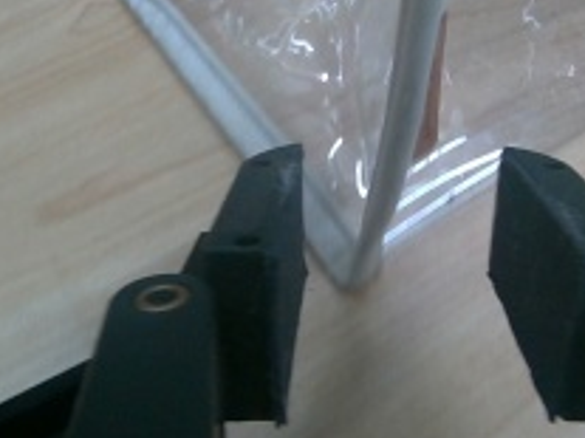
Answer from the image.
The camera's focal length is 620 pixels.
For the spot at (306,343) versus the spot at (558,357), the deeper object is the spot at (306,343).
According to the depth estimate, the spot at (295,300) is 0.09 m from the camera.
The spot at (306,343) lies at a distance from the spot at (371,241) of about 0.03 m.
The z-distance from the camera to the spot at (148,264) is 0.15 m.
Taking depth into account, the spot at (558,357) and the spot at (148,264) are 0.10 m apart.
